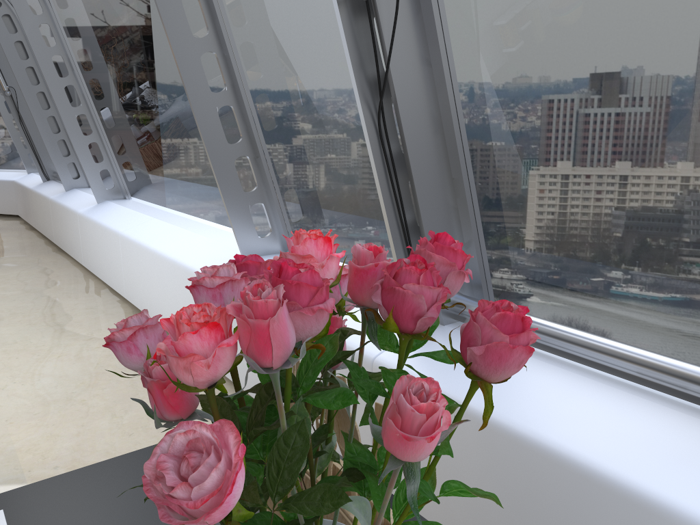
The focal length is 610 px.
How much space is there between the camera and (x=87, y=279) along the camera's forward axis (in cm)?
612

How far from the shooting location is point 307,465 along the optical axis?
1.89 ft

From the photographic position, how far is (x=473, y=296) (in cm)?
251

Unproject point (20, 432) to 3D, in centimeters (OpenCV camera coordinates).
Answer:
(-169, 87, 311)

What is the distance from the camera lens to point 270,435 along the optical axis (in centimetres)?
52

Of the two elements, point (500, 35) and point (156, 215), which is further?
point (156, 215)

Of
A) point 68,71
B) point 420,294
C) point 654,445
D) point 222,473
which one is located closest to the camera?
point 222,473

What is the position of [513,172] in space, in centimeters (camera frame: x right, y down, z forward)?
(57, -31, 210)

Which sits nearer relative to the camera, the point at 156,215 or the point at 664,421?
the point at 664,421

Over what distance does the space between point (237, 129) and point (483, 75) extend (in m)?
2.03

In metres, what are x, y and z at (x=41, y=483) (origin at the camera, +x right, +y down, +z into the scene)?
(-0.60, 0.43, 1.19)

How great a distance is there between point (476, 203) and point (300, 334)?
196 centimetres

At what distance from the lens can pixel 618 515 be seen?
1566 mm

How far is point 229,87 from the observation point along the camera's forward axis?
3.42 metres

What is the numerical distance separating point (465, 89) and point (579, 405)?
111 cm

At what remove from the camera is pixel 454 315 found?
8.10 feet

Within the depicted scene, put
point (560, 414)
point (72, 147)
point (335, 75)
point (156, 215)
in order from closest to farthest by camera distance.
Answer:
1. point (560, 414)
2. point (335, 75)
3. point (156, 215)
4. point (72, 147)

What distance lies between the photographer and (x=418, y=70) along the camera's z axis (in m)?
2.13

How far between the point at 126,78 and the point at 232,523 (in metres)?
5.19

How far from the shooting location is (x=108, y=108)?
18.8ft

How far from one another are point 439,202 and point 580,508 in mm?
1147

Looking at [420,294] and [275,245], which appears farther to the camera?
[275,245]

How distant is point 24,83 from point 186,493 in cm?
813
